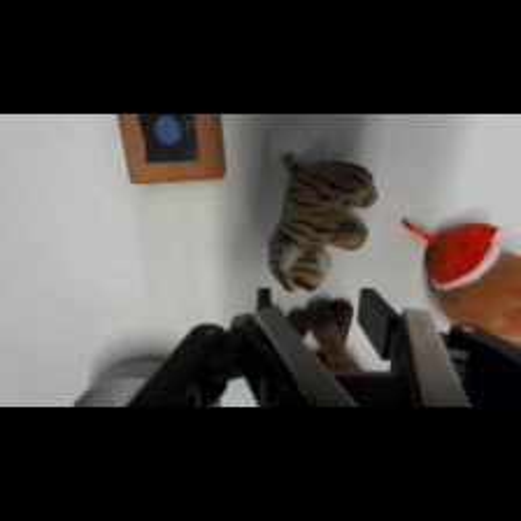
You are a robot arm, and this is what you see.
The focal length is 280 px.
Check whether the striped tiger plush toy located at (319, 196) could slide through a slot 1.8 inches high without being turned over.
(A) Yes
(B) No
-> (B) No
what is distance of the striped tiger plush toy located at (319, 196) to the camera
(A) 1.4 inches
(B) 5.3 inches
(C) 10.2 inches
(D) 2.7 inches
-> (C) 10.2 inches
